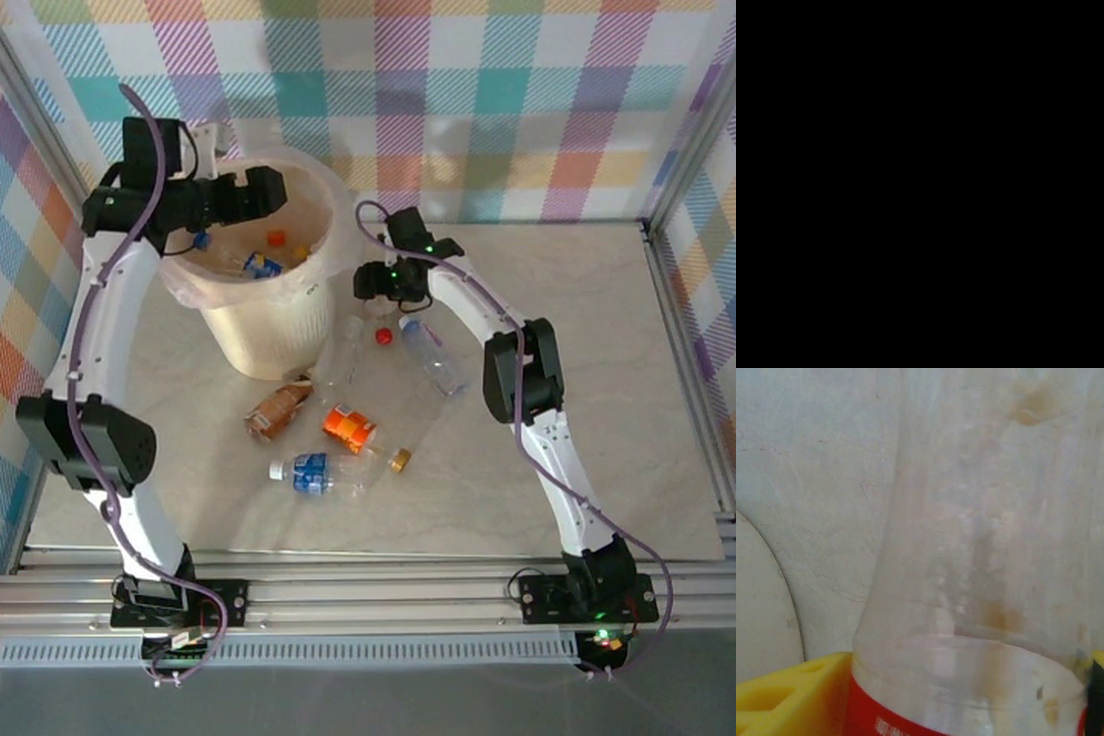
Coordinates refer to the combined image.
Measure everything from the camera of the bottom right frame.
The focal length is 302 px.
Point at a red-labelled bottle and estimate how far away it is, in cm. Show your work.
Pixel: (979, 560)
Edge pixels: (883, 543), (1087, 561)
Size in the image = sqrt((1087 - 883)^2 + (561 - 543)^2) = 205 px
Physical size ≈ 8.3 cm
Distance = focal length * physical size / size in the image = 302 * 8.3 / 205 = 12.2 cm
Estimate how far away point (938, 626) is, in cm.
11.3
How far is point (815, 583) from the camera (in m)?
0.146
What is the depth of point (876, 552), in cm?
13.4
